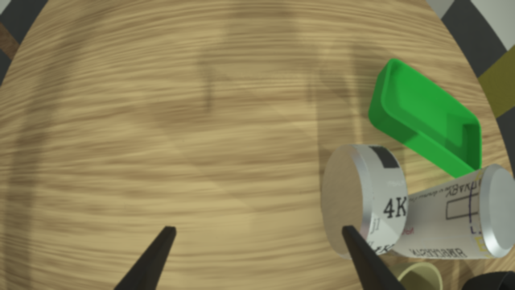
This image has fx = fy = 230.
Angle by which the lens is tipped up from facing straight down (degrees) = 21
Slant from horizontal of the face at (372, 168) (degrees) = 21
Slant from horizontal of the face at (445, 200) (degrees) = 90
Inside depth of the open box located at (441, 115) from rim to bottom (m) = 0.026
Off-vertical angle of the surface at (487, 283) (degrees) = 3
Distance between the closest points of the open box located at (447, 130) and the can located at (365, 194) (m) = 0.058
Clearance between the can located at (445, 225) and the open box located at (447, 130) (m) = 0.070
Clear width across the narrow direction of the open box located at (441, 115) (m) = 0.082
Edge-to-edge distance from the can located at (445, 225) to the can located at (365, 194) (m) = 0.008
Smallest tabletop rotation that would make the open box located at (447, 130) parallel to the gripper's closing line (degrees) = 28
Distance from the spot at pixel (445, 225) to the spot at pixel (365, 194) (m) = 0.053
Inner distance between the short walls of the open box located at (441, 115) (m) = 0.160
